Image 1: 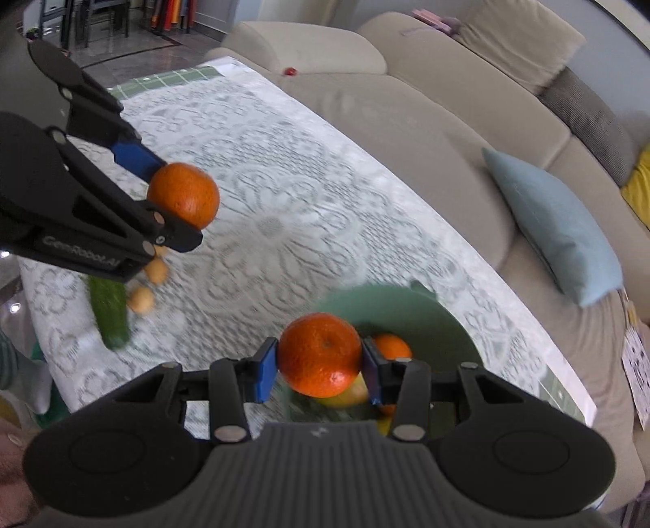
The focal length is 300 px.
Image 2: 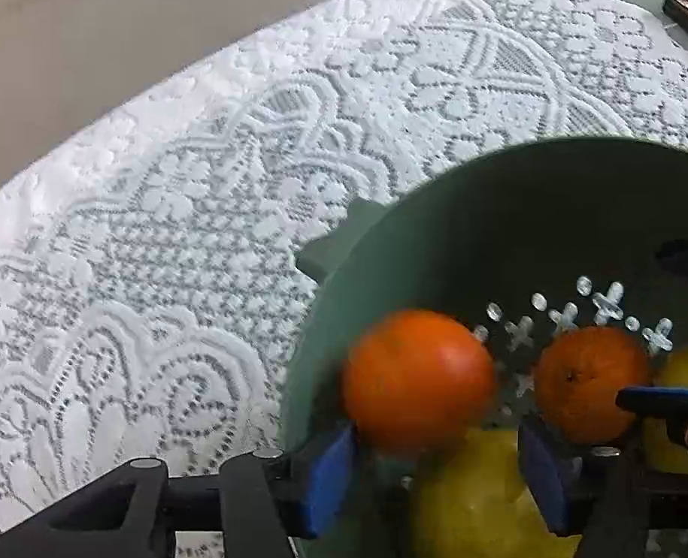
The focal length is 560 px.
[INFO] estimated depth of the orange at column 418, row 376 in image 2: 143 mm.
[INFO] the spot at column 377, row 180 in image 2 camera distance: 296 mm.
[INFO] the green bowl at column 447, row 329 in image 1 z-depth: 278 mm.
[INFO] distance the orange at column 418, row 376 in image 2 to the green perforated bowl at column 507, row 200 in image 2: 83 mm.
